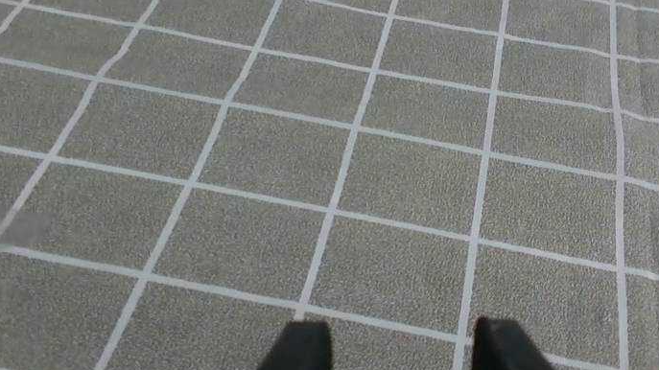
- distant one of the surface at 297,55, the surface at 337,188: The surface at 297,55.
- the surface at 242,111 observed depth: 0.331 m.
- the surface at 420,91 distance from lens: 0.345 m.
- shallower of the surface at 351,175 and the surface at 436,7: The surface at 351,175.
- line length the surface at 436,7 to the surface at 242,111: 0.114 m.
- range to the surface at 63,25: 0.365 m.
- distance from the surface at 420,91 to the surface at 63,25: 0.151 m.
- point-to-point distance the surface at 297,55–the surface at 337,188: 0.079 m.
